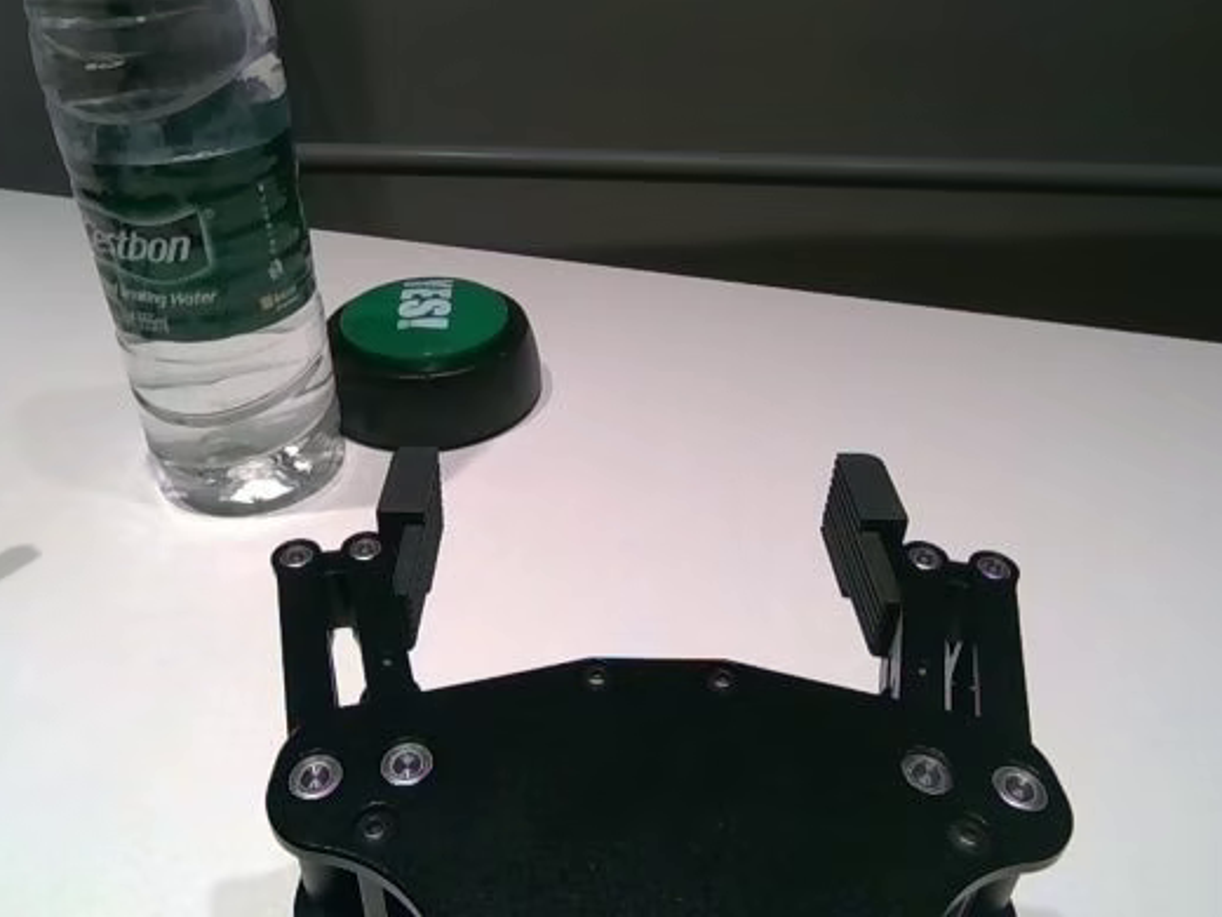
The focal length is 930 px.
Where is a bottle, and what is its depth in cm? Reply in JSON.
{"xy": [182, 189], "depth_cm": 24.9}
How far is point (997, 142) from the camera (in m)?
0.873
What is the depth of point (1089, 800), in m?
0.221
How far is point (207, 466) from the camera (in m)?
0.296
